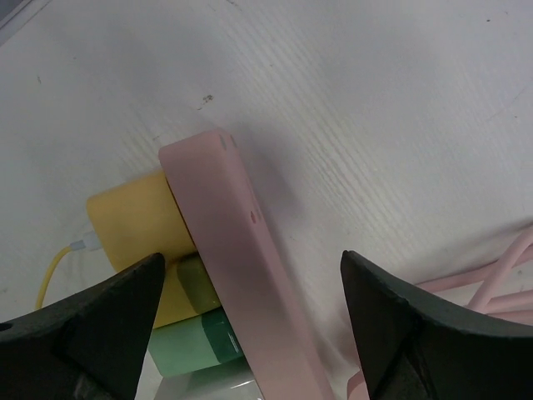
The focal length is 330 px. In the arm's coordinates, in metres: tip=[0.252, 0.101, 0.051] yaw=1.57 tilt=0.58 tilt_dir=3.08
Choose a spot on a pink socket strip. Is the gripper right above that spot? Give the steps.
Pink socket strip: pixel (202, 166)
Going straight down, the gripper lands at: (253, 256)
Error right in the image ≈ -0.020 m
Error up in the image ≈ 0.043 m
Image right, in the arm's axes = (cos(yaw), sin(yaw)) = (cos(1.57), sin(1.57)) = (0.001, 1.000)
Image up, in the arm's axes = (-sin(yaw), cos(yaw)) = (-1.000, 0.001)
Move = error right × image right + error up × image up = -0.020 × (0.001, 1.000) + 0.043 × (-1.000, 0.001) = (-0.043, -0.020) m
Goal = tip + move = (0.252, 0.101) + (-0.043, -0.020) = (0.209, 0.081) m
Distance to move = √((-0.043)² + (-0.020)²) = 0.047 m
Lined up (within 0.02 m)? 0.047 ≥ 0.02, so no
